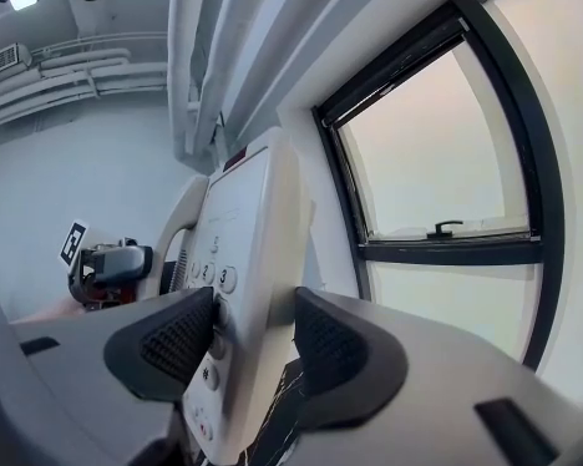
The Euclidean distance from the spot at [349, 271] to the telephone at [236, 284] measures 109.9 centimetres.
The Euclidean distance from the spot at [314, 268] to the spot at [107, 87] measures 225.0 centimetres.
The Euclidean distance from the spot at [251, 360] to the spot at [318, 44] measures 92.7 centimetres.
The Euclidean distance from the spot at [223, 151] to the spot at [163, 163] measures 68.7 centimetres.
The distance from the camera to the spot at [163, 163] is 144.6 centimetres.
